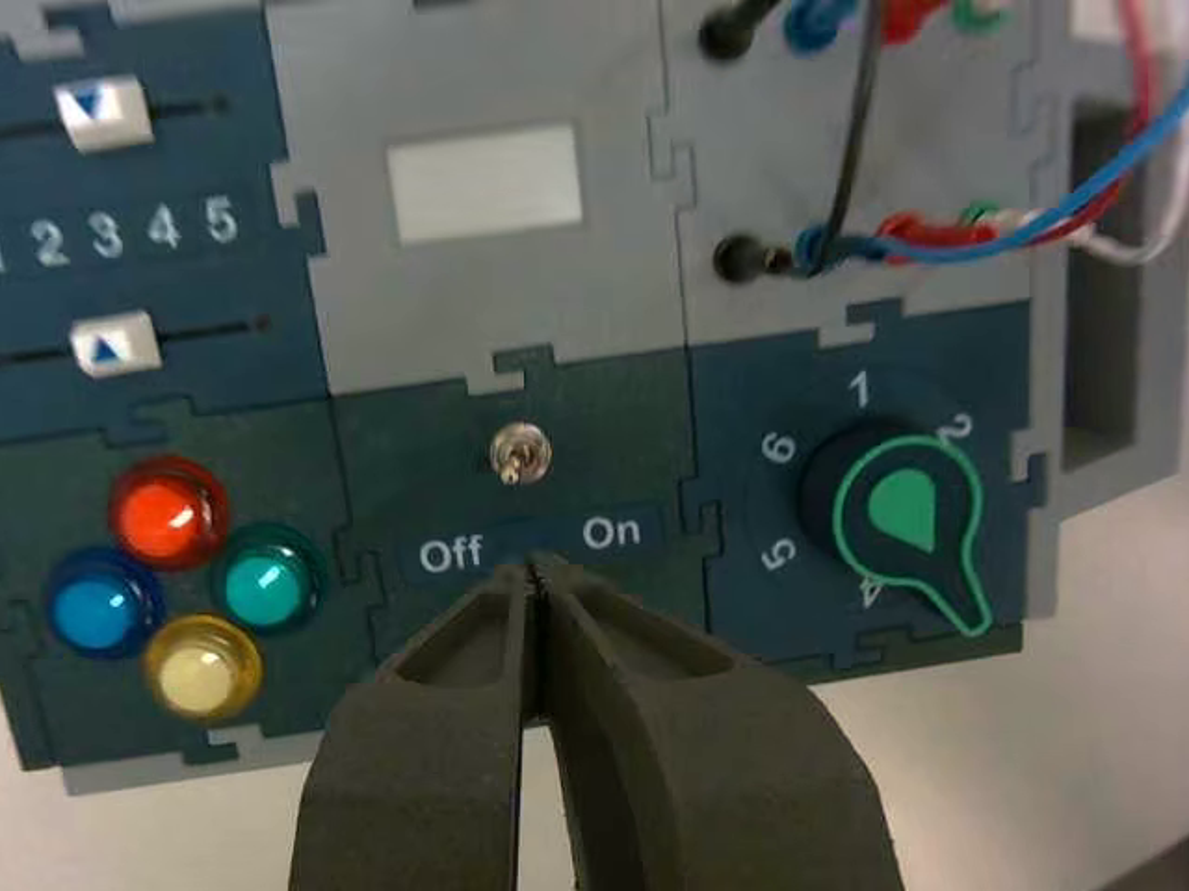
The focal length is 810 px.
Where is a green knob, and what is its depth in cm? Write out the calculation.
Position in the image: (901, 511)
Edge pixels: (812, 456), (977, 550)
Size in pixels = sqrt((977 - 812)**2 + (550 - 456)**2) = 190 px
Actual size ~ 5.0 cm
Depth = focal length * actual size / size in pixels = 810 * 5.0 / 190 = 21.3 cm
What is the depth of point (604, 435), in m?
0.23
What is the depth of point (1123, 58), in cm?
21.6
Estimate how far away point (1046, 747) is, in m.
0.35
